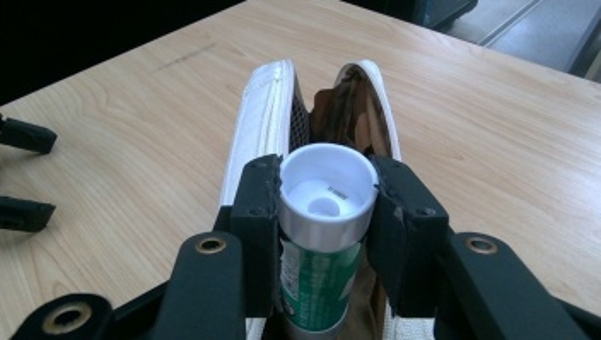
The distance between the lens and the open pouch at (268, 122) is 0.190 meters.
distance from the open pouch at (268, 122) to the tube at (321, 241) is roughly 0.111 meters
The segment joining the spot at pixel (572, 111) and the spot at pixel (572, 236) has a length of 0.149 meters.
